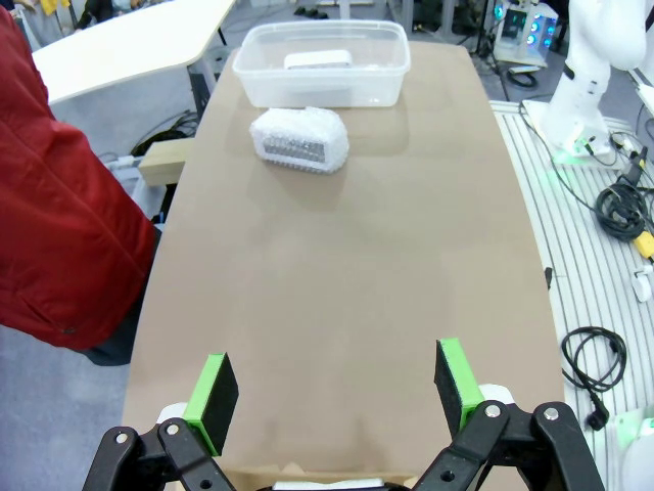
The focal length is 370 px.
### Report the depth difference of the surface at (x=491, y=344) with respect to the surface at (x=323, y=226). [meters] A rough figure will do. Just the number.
-0.10

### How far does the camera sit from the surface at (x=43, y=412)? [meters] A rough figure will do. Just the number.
1.29

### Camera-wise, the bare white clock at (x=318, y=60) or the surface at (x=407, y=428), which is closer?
surface at (x=407, y=428)

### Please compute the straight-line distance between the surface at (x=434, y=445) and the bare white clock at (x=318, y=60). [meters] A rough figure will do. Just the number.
0.68

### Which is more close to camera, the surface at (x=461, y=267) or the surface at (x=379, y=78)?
surface at (x=461, y=267)

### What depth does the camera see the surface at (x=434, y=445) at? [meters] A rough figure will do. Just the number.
0.39

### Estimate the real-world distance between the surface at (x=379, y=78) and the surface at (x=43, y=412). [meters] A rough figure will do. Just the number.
1.95

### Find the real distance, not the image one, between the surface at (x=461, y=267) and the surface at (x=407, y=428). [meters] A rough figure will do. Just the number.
0.24

